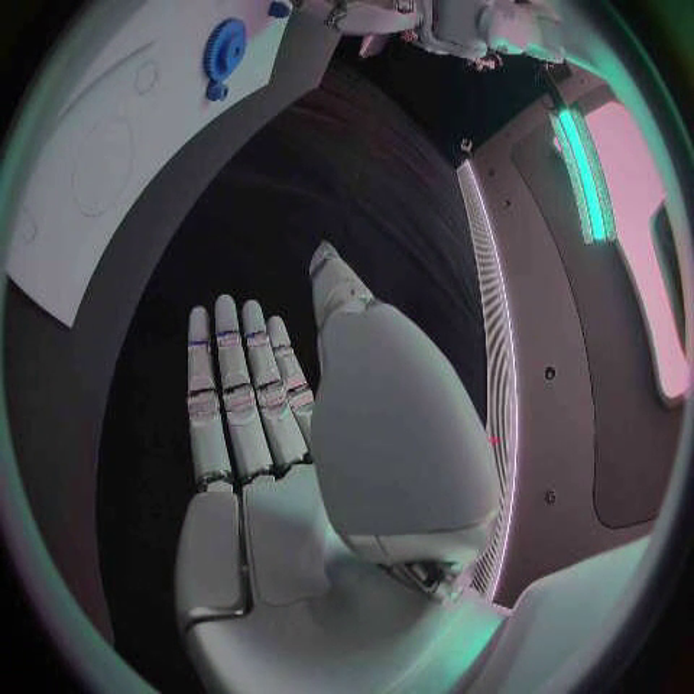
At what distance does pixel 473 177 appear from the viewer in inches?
67.43
